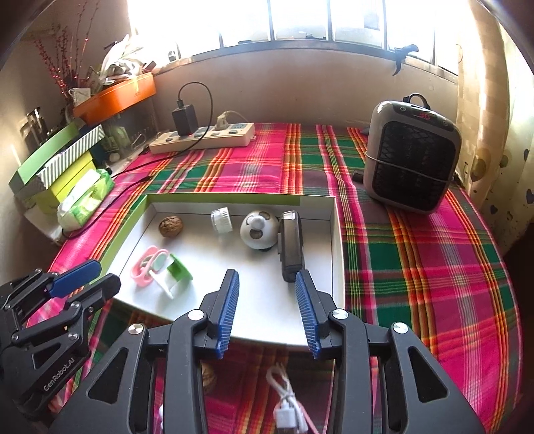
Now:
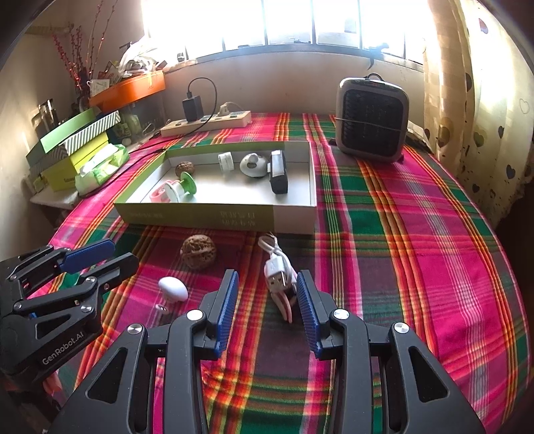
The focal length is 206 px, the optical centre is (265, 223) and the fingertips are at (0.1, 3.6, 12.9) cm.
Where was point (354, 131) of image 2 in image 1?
[390, 177]
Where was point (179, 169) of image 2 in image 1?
[162, 229]
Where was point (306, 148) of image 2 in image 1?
[328, 204]
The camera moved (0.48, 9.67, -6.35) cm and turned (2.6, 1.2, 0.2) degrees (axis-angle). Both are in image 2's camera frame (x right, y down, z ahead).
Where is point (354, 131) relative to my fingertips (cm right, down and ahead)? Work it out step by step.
In image 1: (390, 177)
Lens distortion: too large to triangulate
Estimated depth ~ 27.4 cm
Right of the camera ~ 13.7 cm
Down from the camera ~ -14.3 cm
From the fingertips = (right, down, depth) - fingertips = (13.7, -14.3, 27.4) - (0.1, 3.6, 12.9) = (13.6, -17.9, 14.5) cm
If I closed now, would that point be between the fingertips? no
